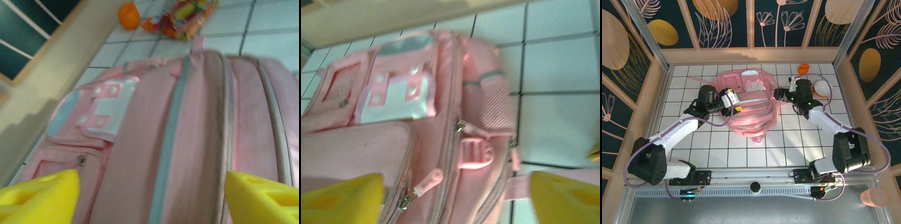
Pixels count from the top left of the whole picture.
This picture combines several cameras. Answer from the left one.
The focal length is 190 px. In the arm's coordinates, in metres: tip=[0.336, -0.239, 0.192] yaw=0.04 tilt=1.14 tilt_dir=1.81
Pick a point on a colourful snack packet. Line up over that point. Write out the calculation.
Colourful snack packet: at (187, 12)
Spot straight below the gripper: (189, 206)
Error right in the picture: about 0.035 m
Error up in the picture: about 0.416 m
Picture right, in the arm's axes = (cos(yaw), sin(yaw)) = (cos(0.04), sin(0.04)) = (0.999, 0.040)
Picture up, in the arm's axes = (-sin(yaw), cos(yaw)) = (-0.040, 0.999)
Move = error right * picture right + error up * picture up = 0.035 * (0.999, 0.040) + 0.416 * (-0.040, 0.999) = (0.018, 0.417) m
Target = tip + move = (0.336, -0.239) + (0.018, 0.417) = (0.354, 0.178) m
Distance to move = sqrt(0.018^2 + 0.417^2) = 0.417 m
Lined up already (within 0.02 m)? 0.417 >= 0.02, so no
